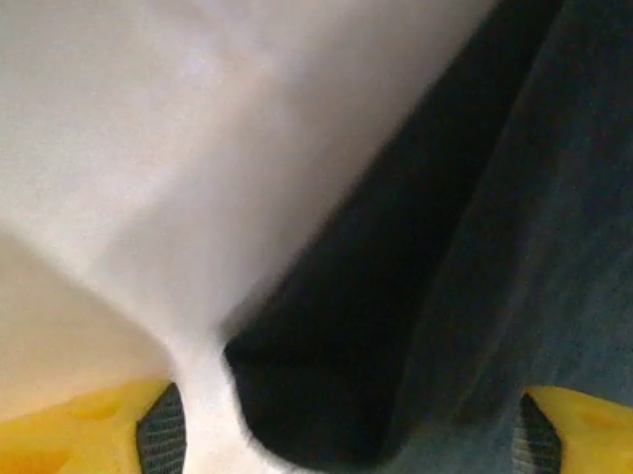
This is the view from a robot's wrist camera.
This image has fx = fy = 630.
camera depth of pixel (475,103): 4.0 inches.
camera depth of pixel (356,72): 3.4 inches.
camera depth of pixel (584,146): 4.2 inches.
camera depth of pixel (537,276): 4.6 inches.
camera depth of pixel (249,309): 4.0 inches.
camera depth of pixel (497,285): 4.2 inches.
